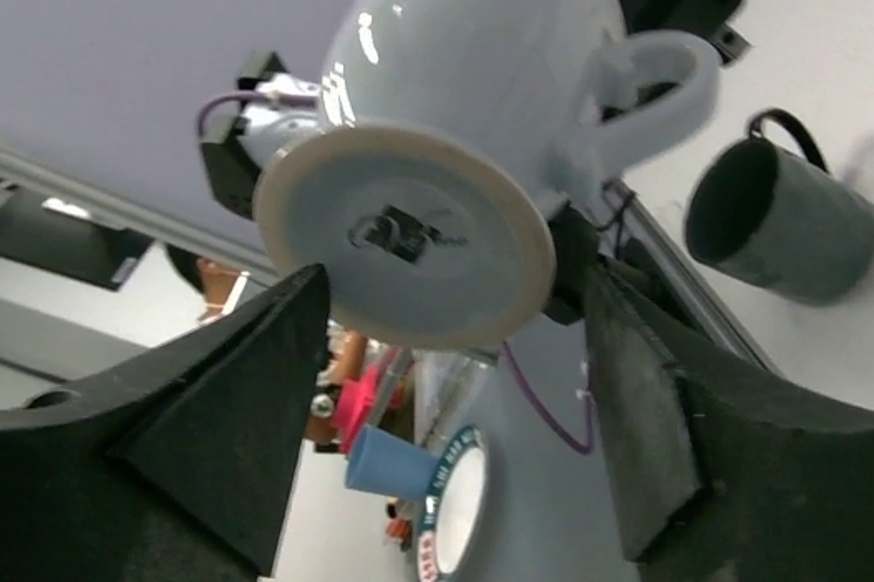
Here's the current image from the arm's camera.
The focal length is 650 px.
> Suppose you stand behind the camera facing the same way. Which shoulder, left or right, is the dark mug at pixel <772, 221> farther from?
Left.
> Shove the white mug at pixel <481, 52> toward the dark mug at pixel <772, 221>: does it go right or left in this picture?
Right.
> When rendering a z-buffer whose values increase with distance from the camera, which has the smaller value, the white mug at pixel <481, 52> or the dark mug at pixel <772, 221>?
The white mug.
